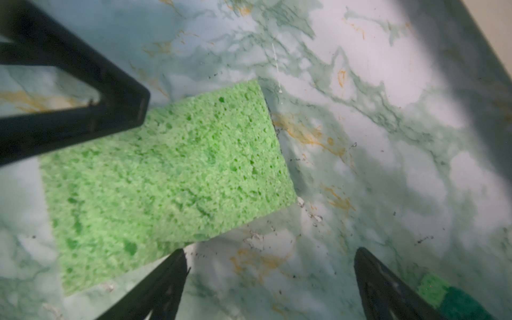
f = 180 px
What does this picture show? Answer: It shows a close-up of a light green sponge on a marble-patterned surface, with black gripper parts around it.
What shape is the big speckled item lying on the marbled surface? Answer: It looks rectangular.
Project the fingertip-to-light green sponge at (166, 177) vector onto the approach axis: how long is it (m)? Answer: 0.016 m
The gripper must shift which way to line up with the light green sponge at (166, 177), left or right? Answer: left
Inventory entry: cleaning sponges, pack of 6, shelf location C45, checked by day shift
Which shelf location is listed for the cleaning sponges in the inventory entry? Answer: The listed shelf location is C45.
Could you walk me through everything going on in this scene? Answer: A light green, speckled sponge-like block lies on a pale surface with grey-green marbling and golden-brown patches. Black gripper parts reach in from the left and bottom edges, and part of a bright green and dark teal object shows in the bottom right corner. A shadowy band crosses the upper right.
